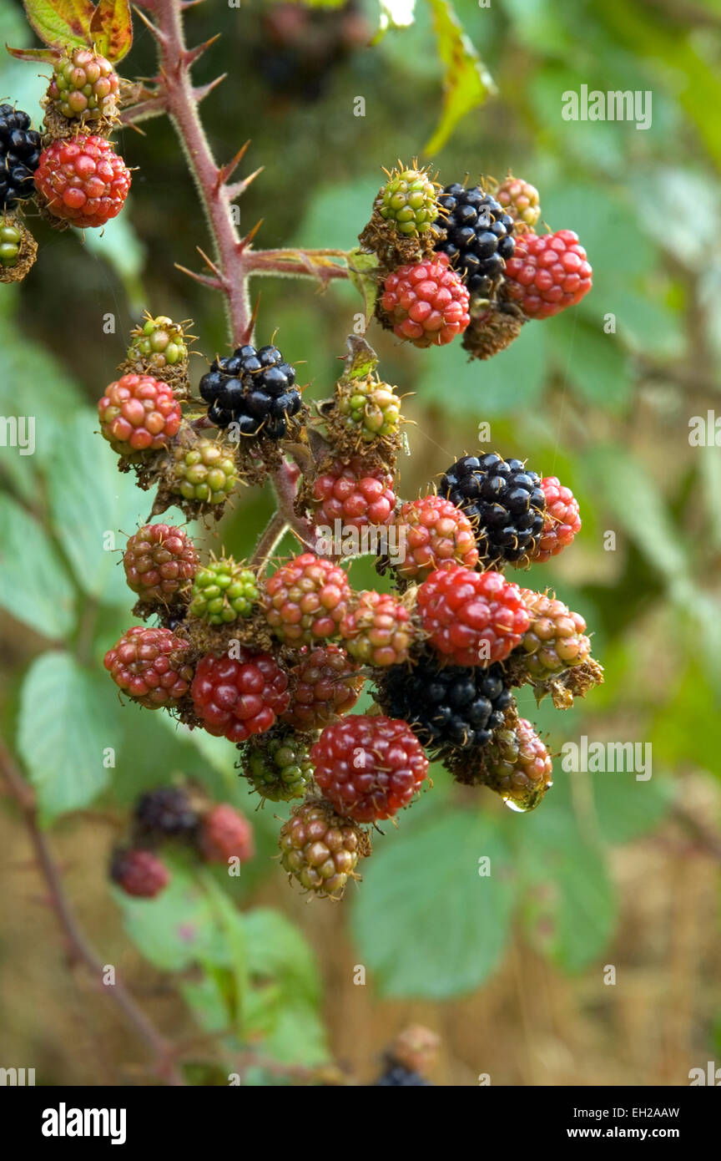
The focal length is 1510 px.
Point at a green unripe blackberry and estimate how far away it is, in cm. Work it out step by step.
Location: (85, 86)
Endpoints: (64, 56), (108, 119)
Span in the image = sqrt((108 - 64)**2 + (119 - 56)**2) = 77 px
True span ~ 1.2 cm
Depth = focal length * true span / span in the image = 1510 * 1.2 / 77 = 23.5 cm
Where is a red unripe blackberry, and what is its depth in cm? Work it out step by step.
Location: (369, 767)
Endpoints: (310, 756), (425, 774)
Span in the image = sqrt((425 - 310)**2 + (774 - 756)**2) = 116 px
True span ~ 1.7 cm
Depth = focal length * true span / span in the image = 1510 * 1.7 / 116 = 22.1 cm
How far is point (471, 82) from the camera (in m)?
0.317
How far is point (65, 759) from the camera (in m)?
0.356
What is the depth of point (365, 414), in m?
0.236
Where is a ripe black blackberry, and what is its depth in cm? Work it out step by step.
Location: (446, 702)
Endpoints: (377, 692), (504, 713)
Span in the image = sqrt((504 - 377)**2 + (713 - 692)**2) = 129 px
True span ~ 2.0 cm
Depth = focal length * true span / span in the image = 1510 * 2.0 / 129 = 23.4 cm
